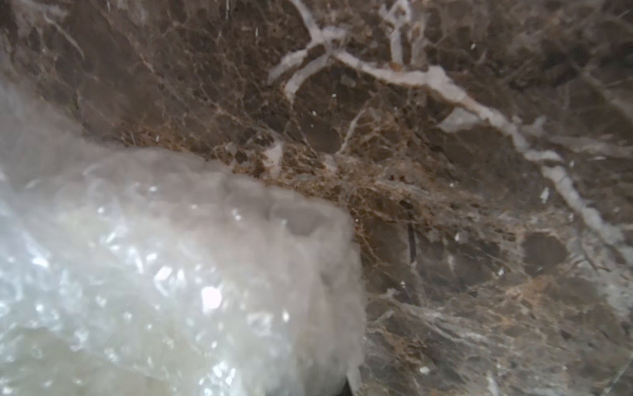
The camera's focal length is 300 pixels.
1. What's the depth of pixel (x=538, y=376) in this frame?
[A] 6.7 cm
[B] 3.4 cm
[C] 13.3 cm
C
2. how far away is pixel (x=439, y=287) from the camera in this shot
[A] 7.2 cm
[B] 23.9 cm
[C] 13.1 cm
[D] 3.9 cm
C
3. From this vantage point, how far off is pixel (x=445, y=295)?
[A] 23.0 cm
[B] 13.1 cm
B
4. Going by depth from the camera, is pixel (x=428, y=320) the nearer one relative to pixel (x=326, y=21)?
[A] Yes
[B] No
B
5. What distance separates pixel (x=226, y=88) from the camera?
[A] 5.9 cm
[B] 1.3 cm
[C] 12.7 cm
[D] 2.7 cm
C
